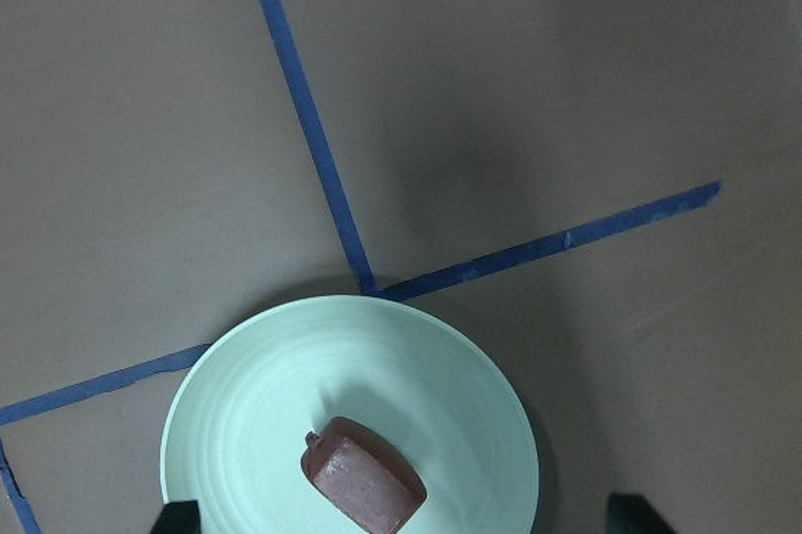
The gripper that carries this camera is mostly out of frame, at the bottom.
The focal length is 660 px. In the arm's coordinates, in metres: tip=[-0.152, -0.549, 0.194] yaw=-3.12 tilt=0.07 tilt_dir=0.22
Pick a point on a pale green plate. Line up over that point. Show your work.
Pale green plate: pixel (380, 362)
Spot straight below the gripper: (399, 342)
Gap right in the picture ≈ -0.010 m
Gap up in the picture ≈ -0.013 m
Picture right, in the arm's axes = (cos(yaw), sin(yaw)) = (cos(-3.12), sin(-3.12)) = (-1.000, -0.022)
Picture up, in the arm's axes = (-sin(yaw), cos(yaw)) = (0.022, -1.000)
Move = gap right · picture right + gap up · picture up = -0.010 · (-1.000, -0.022) + (-0.013) · (0.022, -1.000) = (0.010, 0.013) m
Goal = tip + move = (-0.152, -0.549) + (0.010, 0.013) = (-0.142, -0.536) m
Distance to move = √(0.010² + 0.013²) = 0.016 m
Lined up to begin with (within 0.02 m)? 0.016 < 0.02, so yes
